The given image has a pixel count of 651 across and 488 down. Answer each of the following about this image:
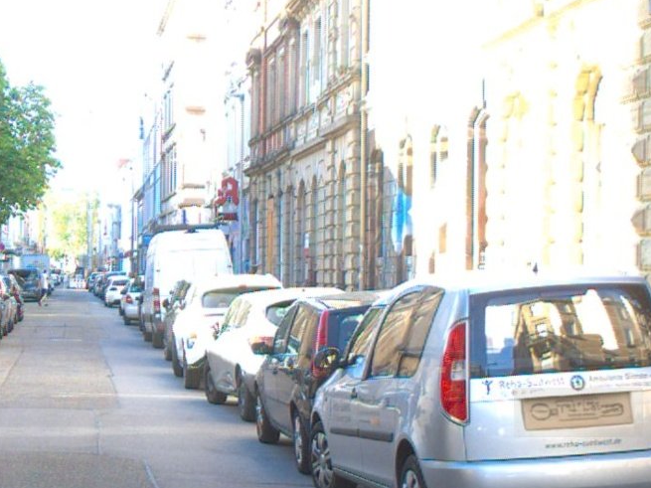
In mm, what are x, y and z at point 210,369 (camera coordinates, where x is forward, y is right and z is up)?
(21522, -1540, -1602)

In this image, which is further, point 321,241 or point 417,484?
point 321,241

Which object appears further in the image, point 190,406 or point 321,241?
point 321,241

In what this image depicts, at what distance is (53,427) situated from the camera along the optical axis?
17098mm

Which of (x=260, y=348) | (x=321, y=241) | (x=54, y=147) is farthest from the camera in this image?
(x=54, y=147)

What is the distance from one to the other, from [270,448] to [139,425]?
2355 millimetres

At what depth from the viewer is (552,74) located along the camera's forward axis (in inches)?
795

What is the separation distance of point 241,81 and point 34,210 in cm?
2441

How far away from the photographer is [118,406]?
20.4m

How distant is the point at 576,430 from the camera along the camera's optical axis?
9.27 meters

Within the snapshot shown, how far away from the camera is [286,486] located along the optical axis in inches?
517

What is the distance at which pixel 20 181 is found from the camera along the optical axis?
75.6 metres

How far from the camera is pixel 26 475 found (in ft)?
42.0

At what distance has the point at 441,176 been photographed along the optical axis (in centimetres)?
2698

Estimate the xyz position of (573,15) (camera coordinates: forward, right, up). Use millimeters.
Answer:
(19409, 2868, 2548)

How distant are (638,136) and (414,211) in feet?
39.8

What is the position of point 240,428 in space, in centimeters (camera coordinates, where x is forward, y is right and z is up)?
(1823, -96, -200)

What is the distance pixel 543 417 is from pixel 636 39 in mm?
9196

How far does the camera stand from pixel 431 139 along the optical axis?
2714 cm

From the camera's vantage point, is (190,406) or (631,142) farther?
(190,406)

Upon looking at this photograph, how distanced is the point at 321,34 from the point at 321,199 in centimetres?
418

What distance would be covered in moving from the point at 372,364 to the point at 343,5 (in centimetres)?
2471

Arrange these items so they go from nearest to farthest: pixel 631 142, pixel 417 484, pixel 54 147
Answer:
pixel 417 484
pixel 631 142
pixel 54 147
